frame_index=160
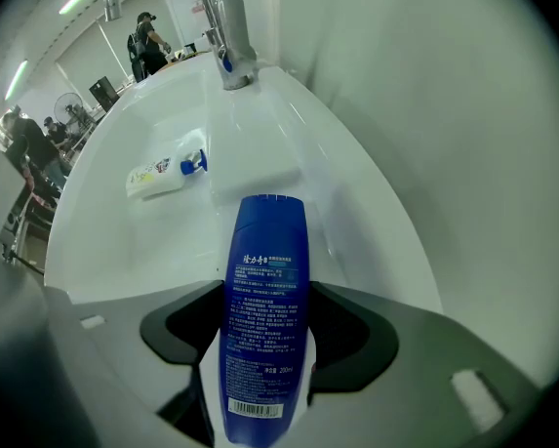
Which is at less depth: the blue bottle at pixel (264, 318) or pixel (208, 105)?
the blue bottle at pixel (264, 318)
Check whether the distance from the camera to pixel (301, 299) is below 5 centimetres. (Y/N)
N
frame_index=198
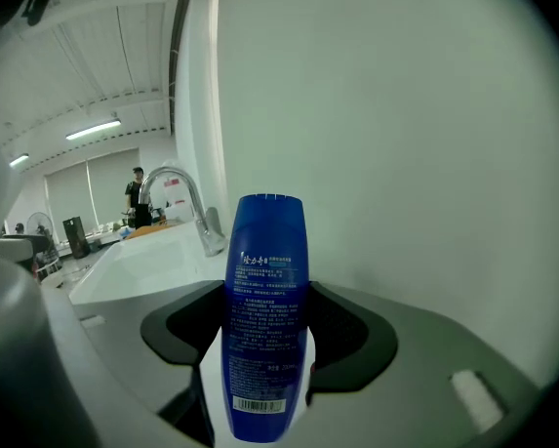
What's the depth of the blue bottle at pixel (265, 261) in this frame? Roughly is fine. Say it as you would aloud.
eight centimetres
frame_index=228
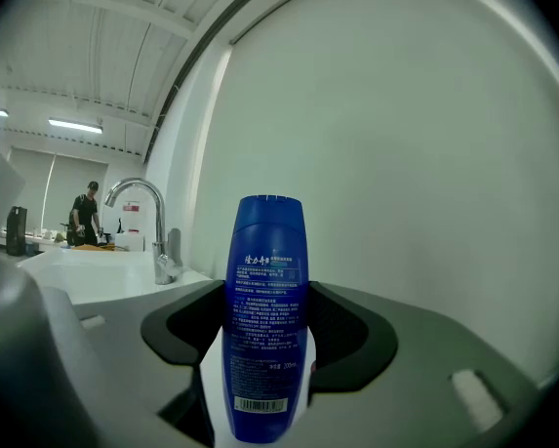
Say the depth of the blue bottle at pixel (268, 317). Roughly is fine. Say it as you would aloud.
eight centimetres
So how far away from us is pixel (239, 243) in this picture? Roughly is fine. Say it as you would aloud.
nine centimetres
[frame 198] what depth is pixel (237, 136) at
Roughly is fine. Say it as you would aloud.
fifty-two centimetres
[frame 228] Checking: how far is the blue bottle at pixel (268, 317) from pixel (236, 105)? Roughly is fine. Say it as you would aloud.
seventy-five centimetres
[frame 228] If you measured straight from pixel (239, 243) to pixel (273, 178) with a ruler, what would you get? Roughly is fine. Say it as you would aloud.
thirty-two centimetres
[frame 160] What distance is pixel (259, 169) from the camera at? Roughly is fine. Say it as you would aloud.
thirteen centimetres
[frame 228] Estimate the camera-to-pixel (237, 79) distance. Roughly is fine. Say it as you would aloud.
fifty-six centimetres
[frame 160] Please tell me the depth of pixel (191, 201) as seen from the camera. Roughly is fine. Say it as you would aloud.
twenty-seven centimetres
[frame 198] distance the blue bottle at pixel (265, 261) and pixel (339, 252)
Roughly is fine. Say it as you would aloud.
twenty-seven centimetres
